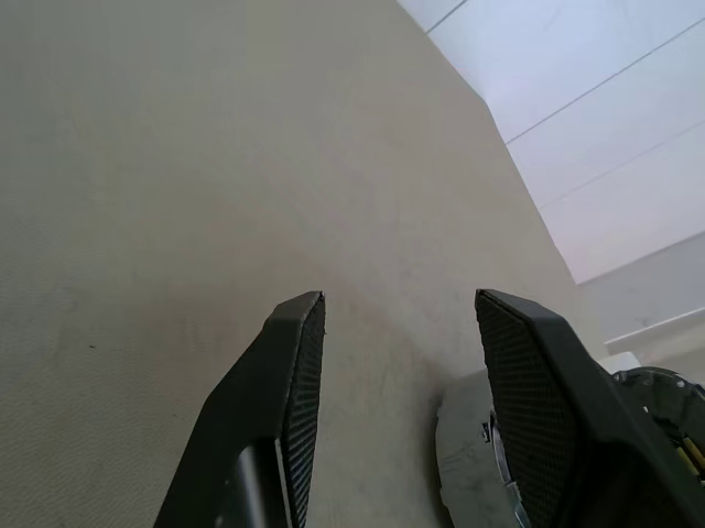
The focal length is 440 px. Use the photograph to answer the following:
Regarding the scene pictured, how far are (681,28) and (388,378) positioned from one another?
35.05 inches

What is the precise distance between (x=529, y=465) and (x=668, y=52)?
0.959 metres

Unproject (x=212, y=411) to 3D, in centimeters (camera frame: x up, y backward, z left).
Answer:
(-2.1, -6.3, 2.0)

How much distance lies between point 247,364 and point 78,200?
3.46 inches

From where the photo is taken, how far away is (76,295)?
0.111 m

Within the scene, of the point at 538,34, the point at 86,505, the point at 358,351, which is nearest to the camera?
the point at 86,505

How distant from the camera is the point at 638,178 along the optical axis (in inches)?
35.04

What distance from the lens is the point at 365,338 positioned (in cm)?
19.6

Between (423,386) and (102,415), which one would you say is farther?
(423,386)

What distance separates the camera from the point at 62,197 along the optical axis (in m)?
0.120

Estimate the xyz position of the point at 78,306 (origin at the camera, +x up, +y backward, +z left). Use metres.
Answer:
(-0.010, -0.110, 0.069)

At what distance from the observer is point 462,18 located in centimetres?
68.1

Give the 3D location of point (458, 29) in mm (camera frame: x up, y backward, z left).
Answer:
(383, -693, -172)

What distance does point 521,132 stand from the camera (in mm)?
846

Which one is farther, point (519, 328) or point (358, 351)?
point (358, 351)

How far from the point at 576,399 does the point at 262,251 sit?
0.131m

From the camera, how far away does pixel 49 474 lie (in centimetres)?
9.0

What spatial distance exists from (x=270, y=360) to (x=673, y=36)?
96.9 centimetres

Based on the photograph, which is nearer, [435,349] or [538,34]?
[435,349]

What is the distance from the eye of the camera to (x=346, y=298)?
0.653 ft

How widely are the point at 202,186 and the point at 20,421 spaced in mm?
95

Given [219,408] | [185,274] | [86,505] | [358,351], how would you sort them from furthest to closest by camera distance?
1. [358,351]
2. [185,274]
3. [86,505]
4. [219,408]

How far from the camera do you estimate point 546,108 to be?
2.690ft
